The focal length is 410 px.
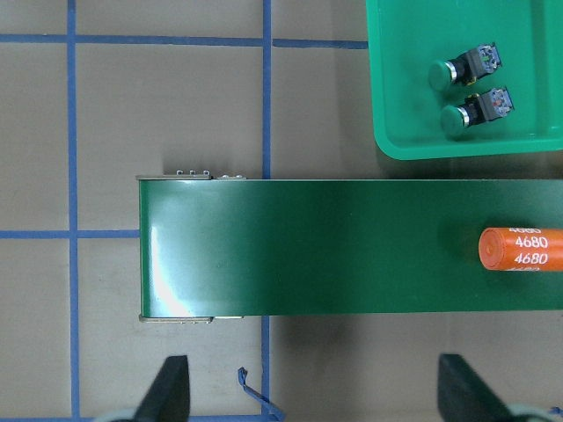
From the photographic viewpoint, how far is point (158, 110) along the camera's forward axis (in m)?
0.506

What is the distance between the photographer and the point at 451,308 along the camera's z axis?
0.456 meters

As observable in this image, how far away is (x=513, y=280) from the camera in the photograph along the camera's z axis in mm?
460

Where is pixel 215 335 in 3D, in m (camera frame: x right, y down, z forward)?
(-0.089, 0.159, 0.517)

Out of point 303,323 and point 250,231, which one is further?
point 303,323

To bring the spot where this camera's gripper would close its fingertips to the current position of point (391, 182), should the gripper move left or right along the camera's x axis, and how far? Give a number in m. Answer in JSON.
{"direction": "right", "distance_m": 0.104}

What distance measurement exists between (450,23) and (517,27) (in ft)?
0.289

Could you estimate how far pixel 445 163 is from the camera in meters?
0.525

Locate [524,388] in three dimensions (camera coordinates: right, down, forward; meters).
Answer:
(0.318, 0.236, 0.538)

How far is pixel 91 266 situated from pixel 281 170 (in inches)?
10.47

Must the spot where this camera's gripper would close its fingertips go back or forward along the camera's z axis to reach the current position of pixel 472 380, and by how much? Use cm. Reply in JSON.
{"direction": "back", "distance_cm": 3.6}

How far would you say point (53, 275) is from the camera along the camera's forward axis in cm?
50.6

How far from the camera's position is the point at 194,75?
50.7 cm

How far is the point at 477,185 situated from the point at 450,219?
4.8 centimetres

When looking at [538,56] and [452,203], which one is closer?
[452,203]

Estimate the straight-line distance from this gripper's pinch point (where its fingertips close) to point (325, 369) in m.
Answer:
0.395

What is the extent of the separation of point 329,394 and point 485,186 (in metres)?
0.321

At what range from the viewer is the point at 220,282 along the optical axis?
44.2cm

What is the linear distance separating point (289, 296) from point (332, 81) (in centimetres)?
27.3

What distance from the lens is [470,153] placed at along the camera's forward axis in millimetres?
496

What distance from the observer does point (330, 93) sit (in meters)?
0.515

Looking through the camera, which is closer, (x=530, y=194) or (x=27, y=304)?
(x=530, y=194)

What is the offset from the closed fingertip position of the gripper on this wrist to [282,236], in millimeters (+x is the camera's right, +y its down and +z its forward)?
(-15, -30, 283)

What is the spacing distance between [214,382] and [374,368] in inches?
8.15

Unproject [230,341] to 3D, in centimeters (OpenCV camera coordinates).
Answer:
(-6.9, 16.7, 51.9)
